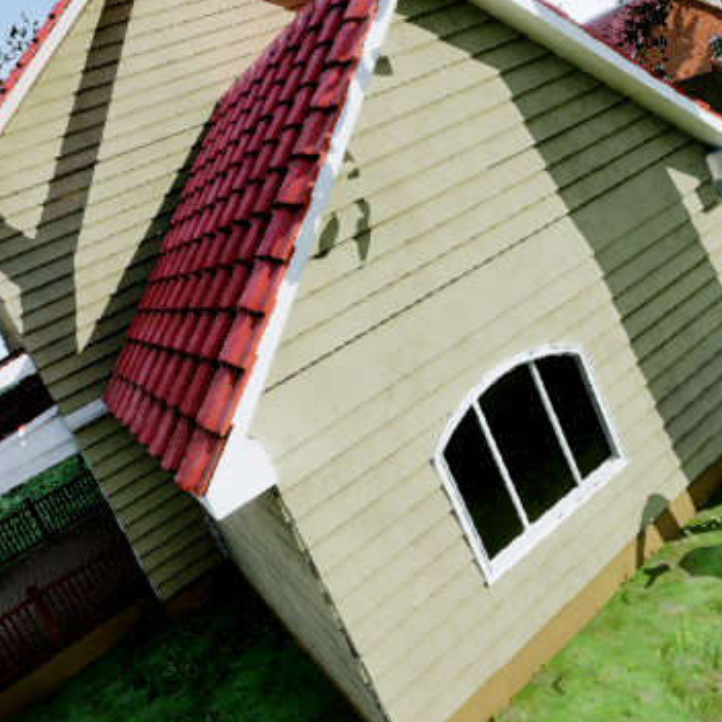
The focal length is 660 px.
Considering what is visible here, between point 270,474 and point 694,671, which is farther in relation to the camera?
point 694,671

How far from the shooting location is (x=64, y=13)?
827 centimetres

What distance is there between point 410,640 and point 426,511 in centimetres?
104

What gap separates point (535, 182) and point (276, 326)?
308cm

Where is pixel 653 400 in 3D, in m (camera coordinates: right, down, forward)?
(3.03, 0.35, 7.05)

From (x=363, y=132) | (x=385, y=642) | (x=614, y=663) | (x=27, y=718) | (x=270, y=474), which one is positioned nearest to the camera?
(x=270, y=474)

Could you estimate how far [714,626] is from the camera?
242 inches

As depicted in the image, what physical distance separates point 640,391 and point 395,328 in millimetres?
2997

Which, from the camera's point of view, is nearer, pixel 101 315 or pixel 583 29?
pixel 583 29

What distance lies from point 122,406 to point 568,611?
5.14 metres

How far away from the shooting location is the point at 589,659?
21.0ft

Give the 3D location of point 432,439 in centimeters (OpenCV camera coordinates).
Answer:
(60, 62, 580)

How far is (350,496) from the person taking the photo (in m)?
5.47

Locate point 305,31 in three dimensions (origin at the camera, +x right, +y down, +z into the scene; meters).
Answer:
(-0.56, -3.31, 6.18)

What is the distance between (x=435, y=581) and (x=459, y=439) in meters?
1.19

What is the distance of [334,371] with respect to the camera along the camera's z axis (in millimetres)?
5336

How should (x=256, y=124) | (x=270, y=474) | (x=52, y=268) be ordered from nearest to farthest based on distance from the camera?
(x=270, y=474) < (x=256, y=124) < (x=52, y=268)

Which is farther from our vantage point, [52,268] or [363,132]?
[52,268]

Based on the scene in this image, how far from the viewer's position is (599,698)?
6026mm

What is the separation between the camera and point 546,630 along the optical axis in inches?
258

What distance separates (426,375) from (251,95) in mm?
4178

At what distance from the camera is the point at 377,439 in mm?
5551

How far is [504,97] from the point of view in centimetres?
595
